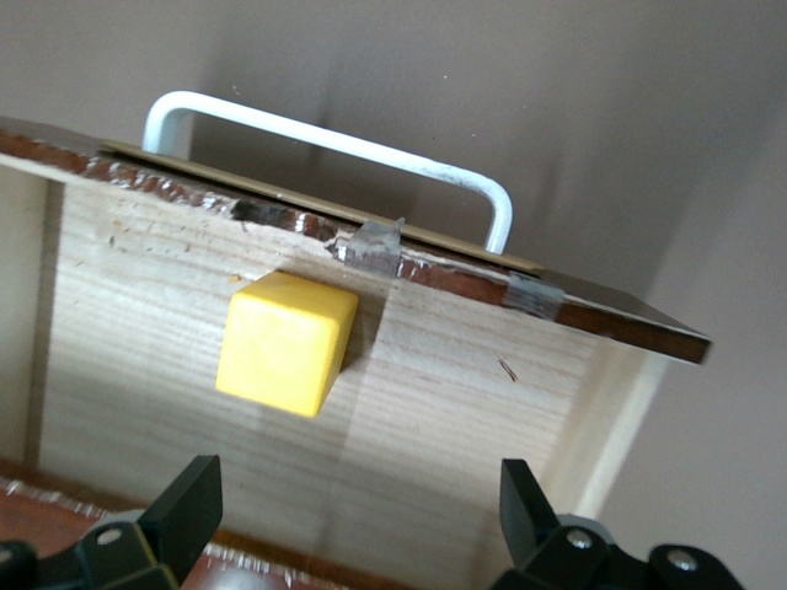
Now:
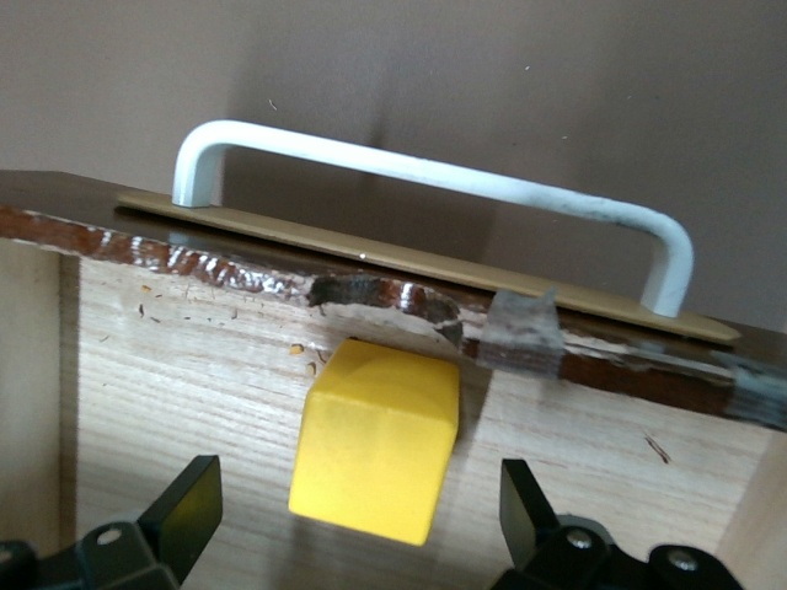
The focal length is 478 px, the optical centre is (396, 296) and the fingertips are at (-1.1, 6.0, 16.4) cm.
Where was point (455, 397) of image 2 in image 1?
[349, 313]
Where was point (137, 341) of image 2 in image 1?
[106, 266]
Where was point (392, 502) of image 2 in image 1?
[292, 381]
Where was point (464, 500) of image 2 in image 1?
[362, 409]
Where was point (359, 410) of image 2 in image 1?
[270, 308]
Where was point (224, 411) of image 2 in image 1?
[174, 328]
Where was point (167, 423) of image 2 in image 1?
[127, 337]
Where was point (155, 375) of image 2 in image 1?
[119, 296]
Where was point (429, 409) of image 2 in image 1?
[322, 311]
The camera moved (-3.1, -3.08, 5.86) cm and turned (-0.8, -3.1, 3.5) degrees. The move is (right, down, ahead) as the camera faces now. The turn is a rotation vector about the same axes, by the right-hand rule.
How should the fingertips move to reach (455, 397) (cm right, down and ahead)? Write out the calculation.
In image 1: (349, 313)
Lens distortion: small
Corrected for the turn = (349, 313) rotated by (0.8, 3.1, -3.5) degrees = (376, 308)
Disparity in y = 308 - 397 = -89 px
Pixels from centre = 308 - 296 = 12 px
Depth = (focal length × move down - pixels from centre × move ahead) / disparity = (478 × (-3.08) - 12 × 5.86) / (-89) = (-1472.24 - 70.32) / (-89) = -1542.56 / (-89) = 17.3 cm
Right of the camera = (x - centre x) × depth / focal length = (455 - 396) × 17.3 / 478 = 2.1 cm
Down from the camera = (y - centre y) × depth / focal length = (397 - 296) × 17.3 / 478 = 3.7 cm
Offset = (right, down, depth) - fingertips = (2.1, 3.7, 17.3) - (-1.1, 6.0, 16.4) = (3.2, -2.3, 0.9) cm
Would closing now pinch that exact spot? no
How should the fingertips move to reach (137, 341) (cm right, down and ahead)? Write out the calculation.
In image 1: (106, 266)
Lens distortion: small
Corrected for the turn = (106, 266) rotated by (0.8, 3.1, -3.5) degrees = (139, 277)
Disparity in y = 277 - 341 = -64 px
Pixels from centre = 277 - 296 = -19 px
Depth = (focal length × move down - pixels from centre × move ahead) / disparity = (478 × (-3.08) - (-19) × 5.86) / (-64) = (-1472.24 - (-111.34)) / (-64) = -1360.9 / (-64) = 21.3 cm
Right of the camera = (x - centre x) × depth / focal length = (137 - 396) × 21.3 / 478 = -11.5 cm
Down from the camera = (y - centre y) × depth / focal length = (341 - 296) × 21.3 / 478 = 2.0 cm
Offset = (right, down, depth) - fingertips = (-11.5, 2.0, 21.3) - (-1.1, 6.0, 16.4) = (-10.4, -4.0, 4.9) cm
Would closing now pinch that exact spot? no
